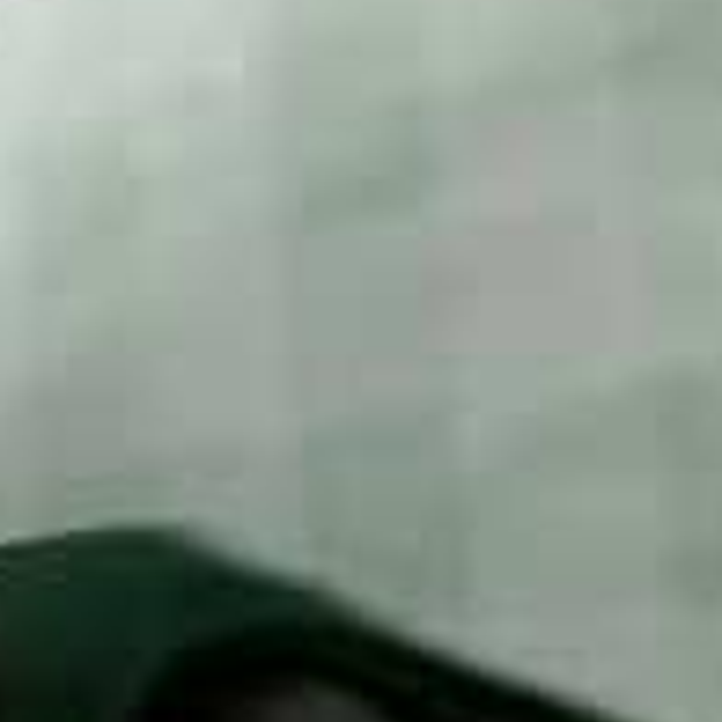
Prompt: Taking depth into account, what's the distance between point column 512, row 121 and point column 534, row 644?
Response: 0.097 metres

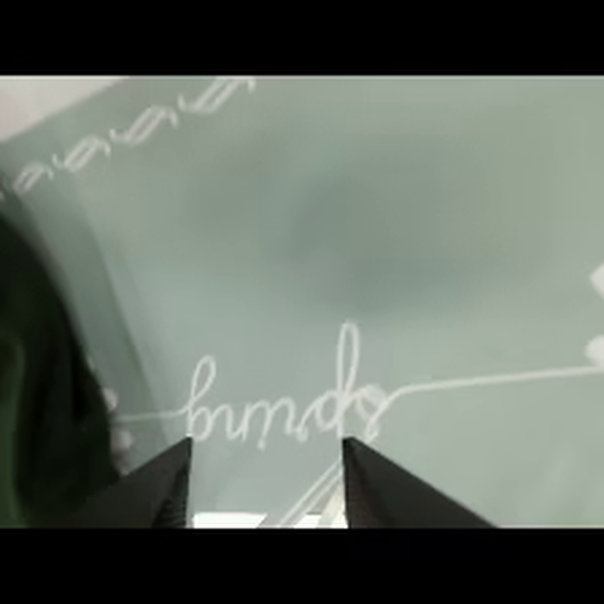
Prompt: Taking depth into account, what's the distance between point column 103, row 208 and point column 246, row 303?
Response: 0.078 metres

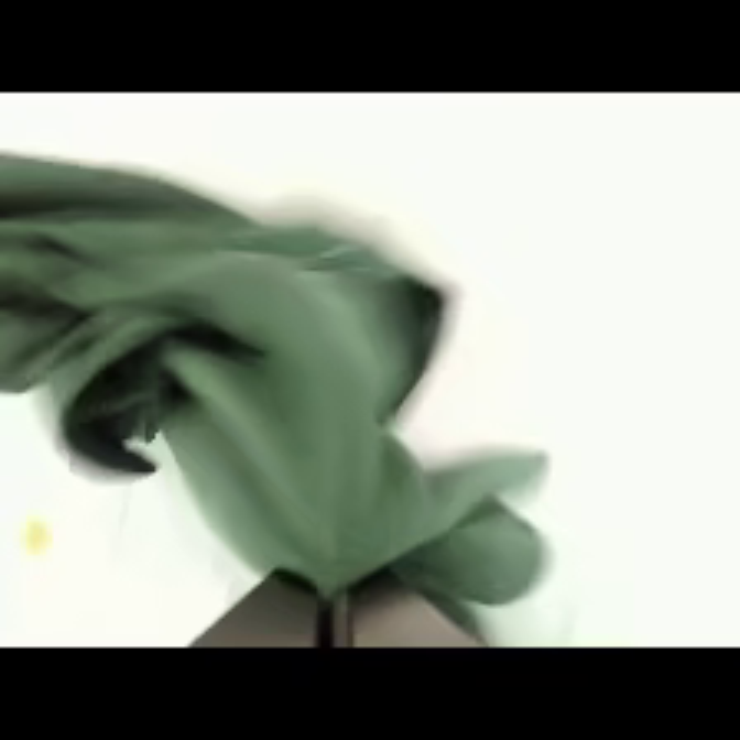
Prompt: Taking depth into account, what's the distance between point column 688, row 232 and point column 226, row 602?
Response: 0.343 metres

